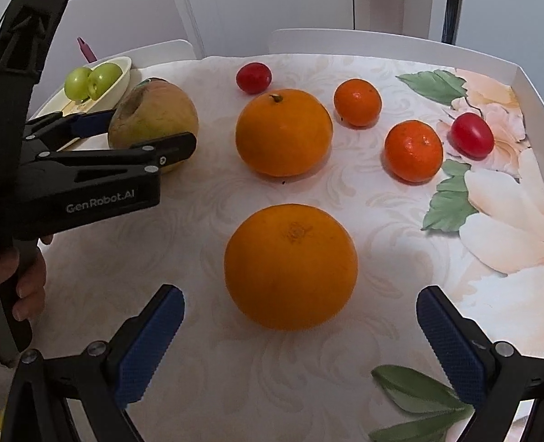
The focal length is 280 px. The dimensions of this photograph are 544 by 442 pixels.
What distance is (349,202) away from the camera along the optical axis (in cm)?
16.0

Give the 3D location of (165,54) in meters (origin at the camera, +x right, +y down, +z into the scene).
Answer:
(-0.150, -0.220, 0.308)

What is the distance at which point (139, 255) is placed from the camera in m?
0.168

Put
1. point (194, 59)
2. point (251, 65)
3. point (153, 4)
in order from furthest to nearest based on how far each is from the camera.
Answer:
point (153, 4), point (194, 59), point (251, 65)

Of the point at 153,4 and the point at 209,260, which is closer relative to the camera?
the point at 209,260

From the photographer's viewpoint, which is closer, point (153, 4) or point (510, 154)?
point (510, 154)

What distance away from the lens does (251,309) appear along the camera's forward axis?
105 mm

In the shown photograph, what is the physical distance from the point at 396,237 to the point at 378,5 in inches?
41.91

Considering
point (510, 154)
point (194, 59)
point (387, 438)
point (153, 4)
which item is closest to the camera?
point (387, 438)

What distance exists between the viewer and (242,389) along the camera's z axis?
0.380 feet

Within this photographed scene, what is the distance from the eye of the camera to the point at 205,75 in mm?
278

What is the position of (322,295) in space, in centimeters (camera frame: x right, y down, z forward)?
(1.8, 2.7, 9.8)

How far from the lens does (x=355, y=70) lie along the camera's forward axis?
0.767 ft

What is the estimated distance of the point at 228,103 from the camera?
0.239 metres

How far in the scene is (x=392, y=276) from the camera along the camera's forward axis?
131 mm

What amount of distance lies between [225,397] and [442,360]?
0.321ft

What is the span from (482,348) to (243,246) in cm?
9.2

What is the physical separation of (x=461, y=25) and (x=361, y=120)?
0.217 meters

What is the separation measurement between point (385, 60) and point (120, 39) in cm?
106.5

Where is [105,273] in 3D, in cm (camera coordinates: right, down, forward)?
(-11.5, 3.6, 16.6)

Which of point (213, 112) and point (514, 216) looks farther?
point (213, 112)

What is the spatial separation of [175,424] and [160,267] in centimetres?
9.3

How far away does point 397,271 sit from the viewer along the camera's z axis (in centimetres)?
13.2
